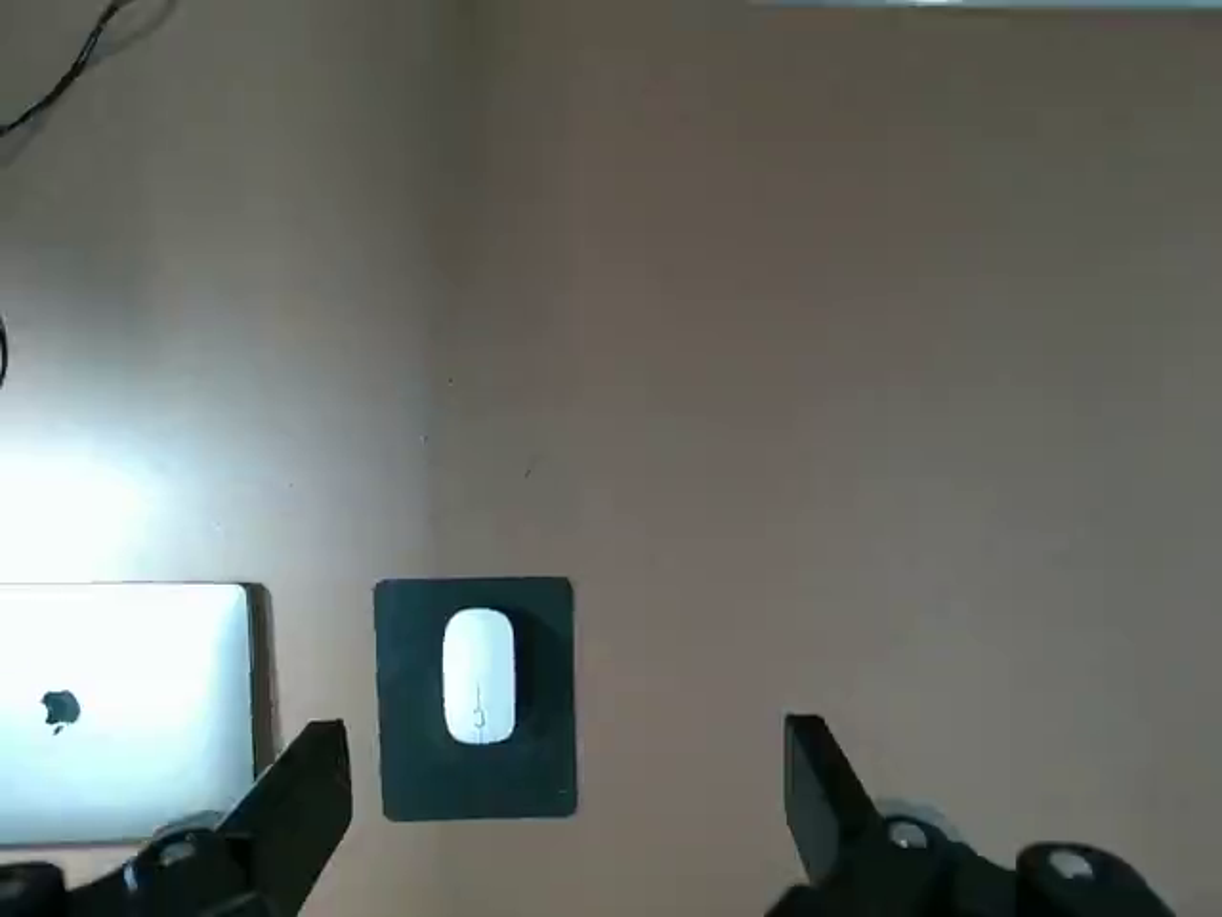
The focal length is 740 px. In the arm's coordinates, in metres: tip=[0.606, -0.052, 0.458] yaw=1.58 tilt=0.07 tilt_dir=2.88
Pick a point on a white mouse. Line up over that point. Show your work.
White mouse: at (478, 648)
Going straight down, the gripper lands at: (595, 501)
Gap right in the picture ≈ -0.092 m
Gap up in the picture ≈ -0.113 m
Picture right, in the arm's axes = (cos(yaw), sin(yaw)) = (cos(1.58), sin(1.58)) = (-0.009, 1.000)
Picture up, in the arm's axes = (-sin(yaw), cos(yaw)) = (-1.000, -0.009)
Move = gap right · picture right + gap up · picture up = -0.092 · (-0.009, 1.000) + (-0.113) · (-1.000, -0.009) = (0.114, -0.091) m
Goal = tip + move = (0.606, -0.052) + (0.114, -0.091) = (0.720, -0.143) m
Length of the move = √(0.114² + (-0.091)²) = 0.146 m
Lined up before the move (within 0.02 m)? 0.146 ≥ 0.02, so no
